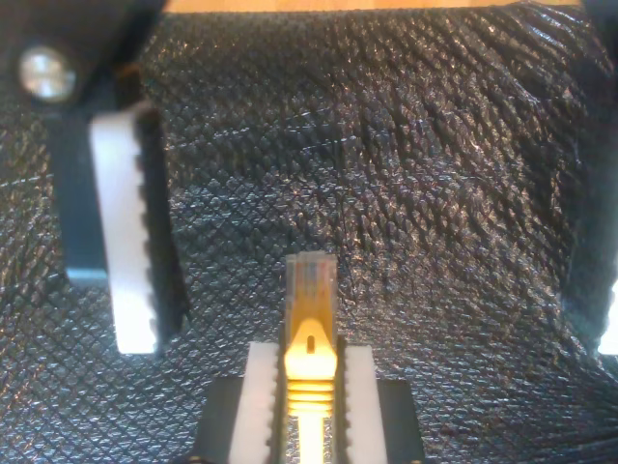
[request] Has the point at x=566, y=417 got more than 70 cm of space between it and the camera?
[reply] no
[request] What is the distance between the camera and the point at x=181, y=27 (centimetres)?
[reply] 41.8 cm
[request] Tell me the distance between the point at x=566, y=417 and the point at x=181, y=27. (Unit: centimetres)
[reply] 38.5 cm
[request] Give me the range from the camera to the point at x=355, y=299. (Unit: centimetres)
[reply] 41.4 cm
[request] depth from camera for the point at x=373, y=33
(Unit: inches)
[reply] 16.8 in
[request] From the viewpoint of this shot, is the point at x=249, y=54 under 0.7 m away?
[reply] yes
